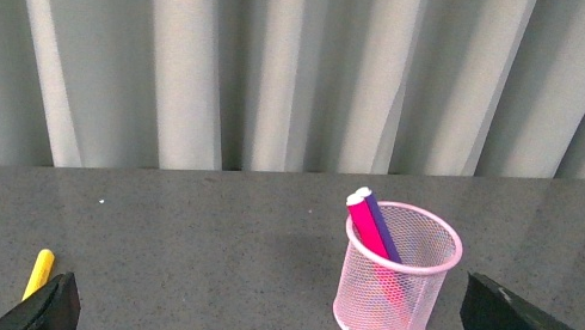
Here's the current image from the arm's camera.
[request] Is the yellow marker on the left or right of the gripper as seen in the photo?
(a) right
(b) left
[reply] b
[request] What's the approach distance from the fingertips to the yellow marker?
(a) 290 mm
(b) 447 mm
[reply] a
